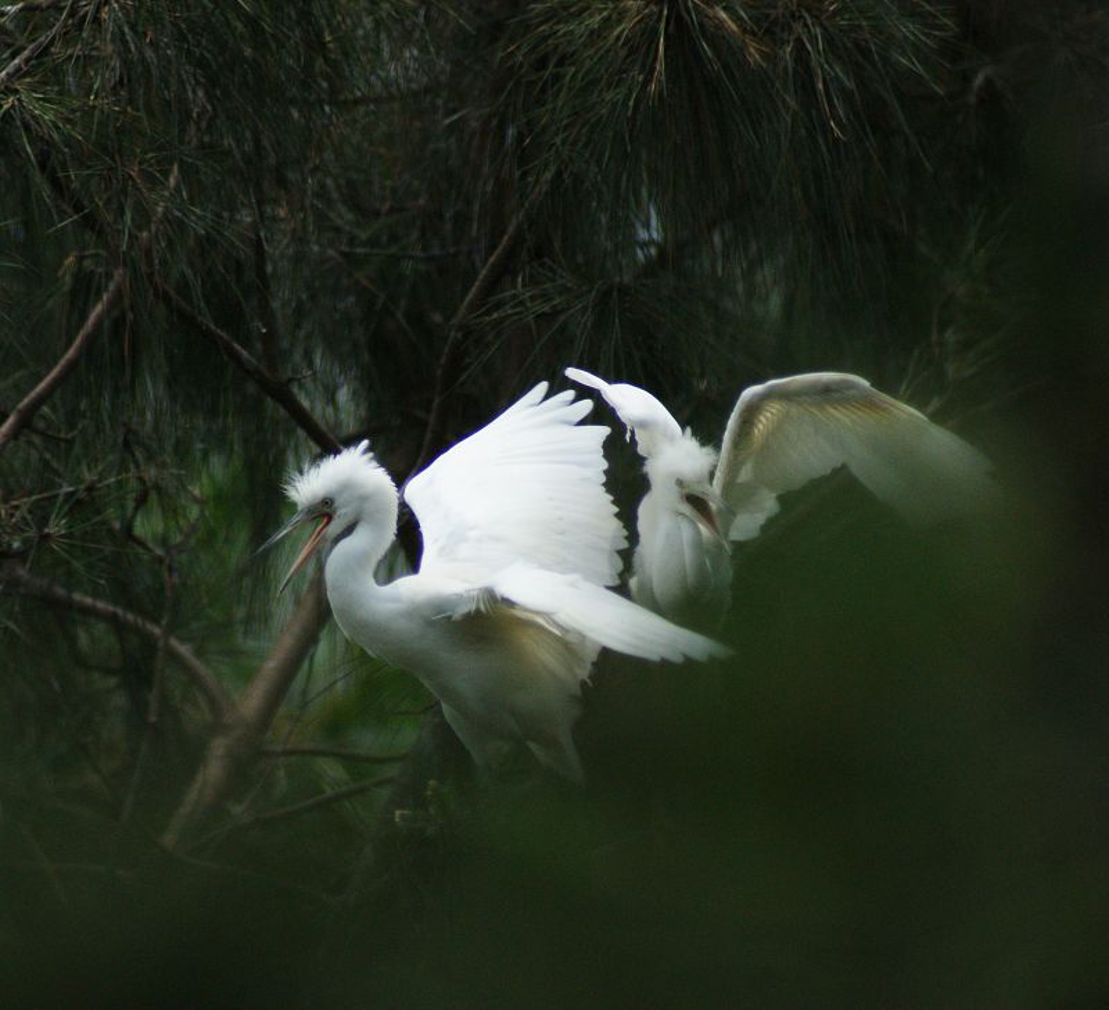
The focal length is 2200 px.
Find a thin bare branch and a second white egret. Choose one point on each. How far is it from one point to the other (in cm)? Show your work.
Thin bare branch: at (465, 314), depth ~ 215.8 cm
Second white egret: at (774, 468), depth ~ 232.3 cm
Offset in the image plane ~ 35.2 cm
Depth offset = 232.3 - 215.8 = 16.5 cm
Total distance = sqrt(offset in the image plane**2 + depth offset**2) = sqrt(35.2**2 + 16.5**2) = 38.9 cm
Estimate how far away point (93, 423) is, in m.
2.130
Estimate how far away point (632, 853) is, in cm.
105.7
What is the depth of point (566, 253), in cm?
215.8
